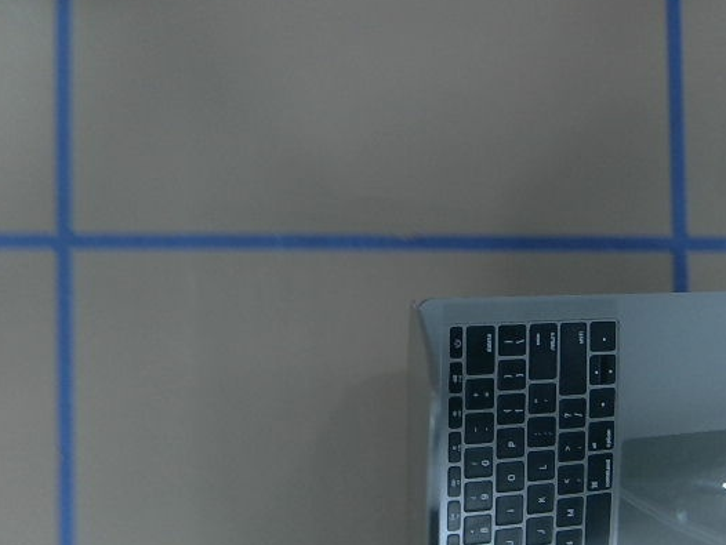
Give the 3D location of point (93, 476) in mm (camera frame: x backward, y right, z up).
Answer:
(-401, -168, -128)

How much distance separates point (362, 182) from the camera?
414mm

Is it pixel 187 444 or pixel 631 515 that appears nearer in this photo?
pixel 631 515

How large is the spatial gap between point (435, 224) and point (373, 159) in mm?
58

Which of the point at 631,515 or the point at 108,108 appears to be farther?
the point at 108,108

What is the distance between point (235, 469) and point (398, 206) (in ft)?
0.645

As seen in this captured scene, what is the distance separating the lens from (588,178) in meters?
0.417

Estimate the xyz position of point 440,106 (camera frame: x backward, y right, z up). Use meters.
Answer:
(-0.419, 0.051, 0.108)

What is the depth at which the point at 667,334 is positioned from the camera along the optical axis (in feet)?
0.935

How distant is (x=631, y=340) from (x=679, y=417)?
44 mm

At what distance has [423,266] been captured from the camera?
412 mm

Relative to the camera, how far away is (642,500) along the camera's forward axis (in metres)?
0.285

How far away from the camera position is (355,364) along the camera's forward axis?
40.7cm

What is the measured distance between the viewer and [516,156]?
41.7 centimetres

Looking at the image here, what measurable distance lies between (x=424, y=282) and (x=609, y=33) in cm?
20.6

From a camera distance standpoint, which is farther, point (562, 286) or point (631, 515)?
point (562, 286)

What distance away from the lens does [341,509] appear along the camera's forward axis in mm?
401

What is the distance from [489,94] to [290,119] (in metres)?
0.130

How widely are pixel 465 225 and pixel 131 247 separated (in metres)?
0.213

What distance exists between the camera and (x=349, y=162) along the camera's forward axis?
0.414 m

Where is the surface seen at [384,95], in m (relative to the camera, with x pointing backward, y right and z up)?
(-0.417, 0.014, 0.114)
